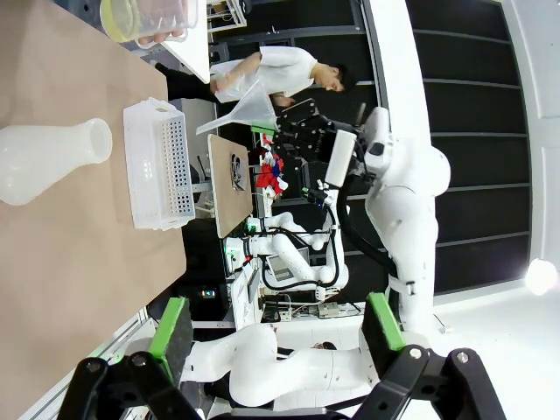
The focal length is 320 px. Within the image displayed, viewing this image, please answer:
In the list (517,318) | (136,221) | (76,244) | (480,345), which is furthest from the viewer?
(517,318)

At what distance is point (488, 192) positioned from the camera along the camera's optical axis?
4.285 meters

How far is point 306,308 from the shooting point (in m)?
4.604

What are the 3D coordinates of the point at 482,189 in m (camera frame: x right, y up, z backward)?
(3.219, 0.413, -4.286)

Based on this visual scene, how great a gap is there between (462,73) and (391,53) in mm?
1276

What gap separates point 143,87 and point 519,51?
5778 mm

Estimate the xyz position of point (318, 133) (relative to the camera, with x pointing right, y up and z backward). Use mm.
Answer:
(63, 133, -499)

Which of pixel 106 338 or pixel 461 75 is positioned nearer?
pixel 106 338

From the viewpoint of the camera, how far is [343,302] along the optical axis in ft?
15.033

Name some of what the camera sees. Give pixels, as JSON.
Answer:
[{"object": "clear funnel", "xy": [242, 108]}]

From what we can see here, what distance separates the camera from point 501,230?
14.244ft

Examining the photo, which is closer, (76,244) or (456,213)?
(76,244)

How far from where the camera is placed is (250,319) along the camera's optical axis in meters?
2.188

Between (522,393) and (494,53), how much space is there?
4970 millimetres

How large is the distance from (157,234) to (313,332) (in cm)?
388.3

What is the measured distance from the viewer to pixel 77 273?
43.2cm

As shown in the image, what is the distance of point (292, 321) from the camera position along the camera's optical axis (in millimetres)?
4509

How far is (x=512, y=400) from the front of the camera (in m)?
2.096
